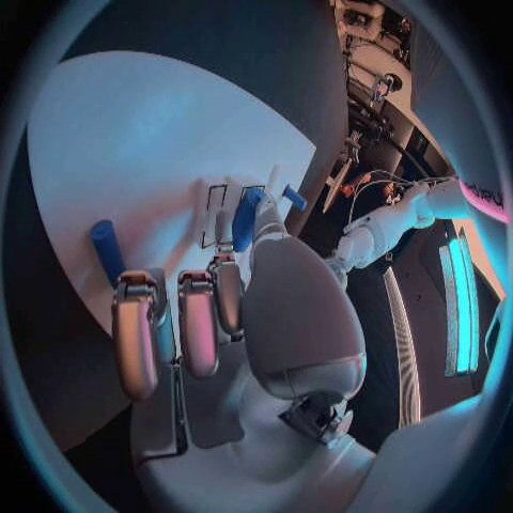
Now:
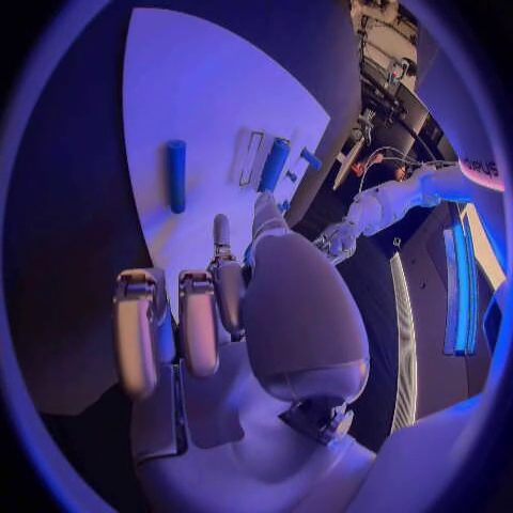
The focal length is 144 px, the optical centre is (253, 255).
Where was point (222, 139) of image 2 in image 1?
[172, 200]
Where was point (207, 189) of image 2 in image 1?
[163, 258]
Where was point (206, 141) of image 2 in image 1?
[150, 208]
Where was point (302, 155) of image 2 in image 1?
[285, 194]
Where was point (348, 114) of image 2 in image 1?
[335, 141]
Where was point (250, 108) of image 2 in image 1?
[207, 154]
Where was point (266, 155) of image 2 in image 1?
[235, 207]
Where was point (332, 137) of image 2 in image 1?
[319, 166]
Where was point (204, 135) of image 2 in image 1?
[145, 201]
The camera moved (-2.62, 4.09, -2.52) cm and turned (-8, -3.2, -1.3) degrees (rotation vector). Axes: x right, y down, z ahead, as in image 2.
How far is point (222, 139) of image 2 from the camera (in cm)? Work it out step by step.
Match in image 1: (172, 200)
Lens distortion: too large to triangulate
Estimated depth ≈ 12.1 cm
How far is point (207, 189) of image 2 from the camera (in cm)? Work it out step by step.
Match in image 1: (163, 258)
Lens distortion: too large to triangulate
Estimated depth ≈ 14.7 cm
